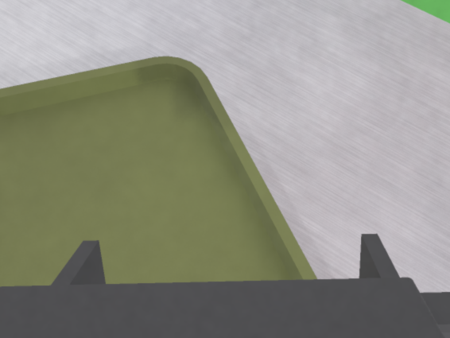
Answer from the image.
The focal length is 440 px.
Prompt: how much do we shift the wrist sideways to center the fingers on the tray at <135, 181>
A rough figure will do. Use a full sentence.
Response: The off-center distance of the tray from the gripper centerline is 6 centimeters left.

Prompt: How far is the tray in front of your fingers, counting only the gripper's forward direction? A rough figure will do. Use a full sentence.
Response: For the fingertips to be even with the tray, the arm must advance 12 centimeters.

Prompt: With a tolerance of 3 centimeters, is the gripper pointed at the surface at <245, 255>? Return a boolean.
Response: false

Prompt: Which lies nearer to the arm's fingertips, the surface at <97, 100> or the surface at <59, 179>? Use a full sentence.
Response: Of the surface at <97, 100> and the surface at <59, 179>, the one the claw is nearest to is the surface at <59, 179>.

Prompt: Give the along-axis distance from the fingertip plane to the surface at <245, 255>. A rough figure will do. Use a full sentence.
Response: Moving straight along its axis, the tool tip reaches the level of the surface at <245, 255> after 9 centimeters.

